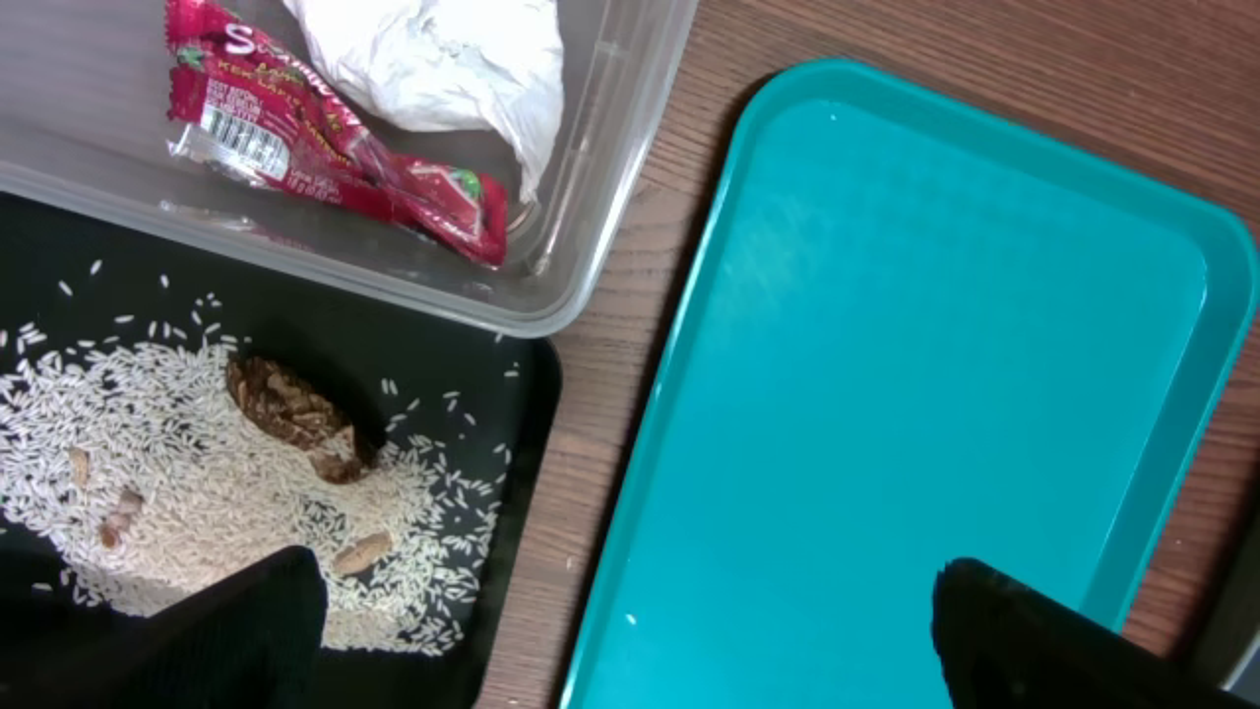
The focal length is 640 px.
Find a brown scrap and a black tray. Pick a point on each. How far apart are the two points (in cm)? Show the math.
Brown scrap: at (357, 558), depth ≈ 29.5 cm
Black tray: at (347, 337), depth ≈ 27.9 cm
Offset in the image plane ≈ 10.2 cm
Depth offset = 29.5 - 27.9 = 1.6 cm
Total distance = √(offset in the image plane² + depth offset²) = √(10.2² + 1.6²) = 10.3 cm
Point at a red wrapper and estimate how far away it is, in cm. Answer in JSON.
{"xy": [278, 130], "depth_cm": 24.2}
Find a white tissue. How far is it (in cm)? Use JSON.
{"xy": [447, 65], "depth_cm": 24.1}
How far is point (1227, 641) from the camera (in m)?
0.37
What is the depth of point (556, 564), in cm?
31.6
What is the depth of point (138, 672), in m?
0.06
